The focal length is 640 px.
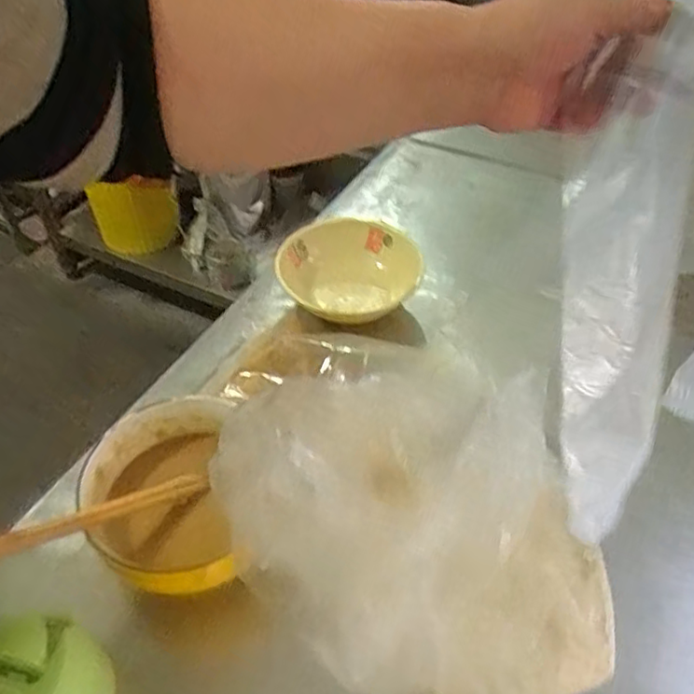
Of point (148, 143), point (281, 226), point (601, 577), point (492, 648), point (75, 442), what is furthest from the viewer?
point (281, 226)

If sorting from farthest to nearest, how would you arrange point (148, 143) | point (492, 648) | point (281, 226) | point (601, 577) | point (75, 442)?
point (281, 226)
point (75, 442)
point (601, 577)
point (492, 648)
point (148, 143)

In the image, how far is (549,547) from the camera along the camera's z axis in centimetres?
47.7

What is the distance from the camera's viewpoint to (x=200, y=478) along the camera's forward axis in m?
0.503

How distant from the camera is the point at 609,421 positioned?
42.1 cm

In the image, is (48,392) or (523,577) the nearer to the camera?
(523,577)

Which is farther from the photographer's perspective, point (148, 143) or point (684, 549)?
point (684, 549)

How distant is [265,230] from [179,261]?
255 millimetres

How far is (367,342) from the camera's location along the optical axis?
24.38 inches

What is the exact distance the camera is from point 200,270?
165.4cm

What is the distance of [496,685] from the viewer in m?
0.420

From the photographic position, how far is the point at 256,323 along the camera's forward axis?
0.709 metres

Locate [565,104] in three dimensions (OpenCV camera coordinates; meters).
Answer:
(0.133, -0.148, 0.387)

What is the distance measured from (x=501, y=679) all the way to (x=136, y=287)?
5.513 feet

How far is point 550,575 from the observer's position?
460 millimetres

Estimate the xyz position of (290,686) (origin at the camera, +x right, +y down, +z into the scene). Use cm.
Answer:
(-4.0, 23.8, 44.7)

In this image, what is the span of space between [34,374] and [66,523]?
1.470m

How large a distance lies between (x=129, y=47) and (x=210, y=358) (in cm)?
38.4

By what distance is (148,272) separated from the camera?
68.91 inches

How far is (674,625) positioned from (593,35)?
417 millimetres

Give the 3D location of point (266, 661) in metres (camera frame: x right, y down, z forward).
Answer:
(-0.058, 0.226, 0.456)

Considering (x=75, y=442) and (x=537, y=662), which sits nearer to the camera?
(x=537, y=662)

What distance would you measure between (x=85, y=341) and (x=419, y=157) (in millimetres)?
1248
